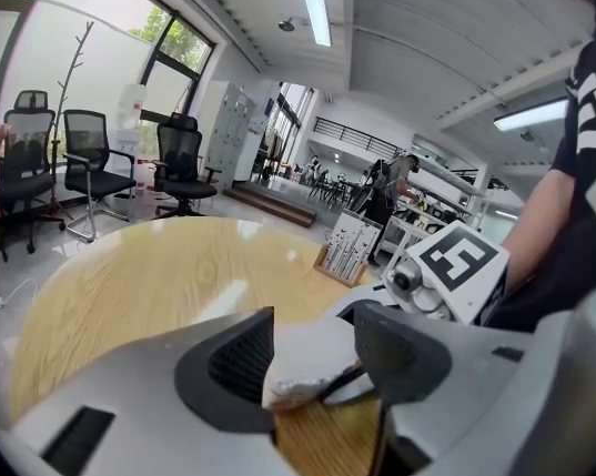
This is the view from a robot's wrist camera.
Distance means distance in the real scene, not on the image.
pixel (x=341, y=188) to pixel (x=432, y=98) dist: 10.2 feet
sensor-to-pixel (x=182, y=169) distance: 5.1 feet
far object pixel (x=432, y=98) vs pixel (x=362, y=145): Pixel (x=362, y=145)
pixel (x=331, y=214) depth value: 12.5 feet
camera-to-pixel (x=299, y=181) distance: 15.6 feet
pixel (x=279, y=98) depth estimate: 12.7 feet
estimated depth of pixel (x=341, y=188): 14.9 feet
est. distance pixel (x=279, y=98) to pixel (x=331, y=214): 12.1 feet
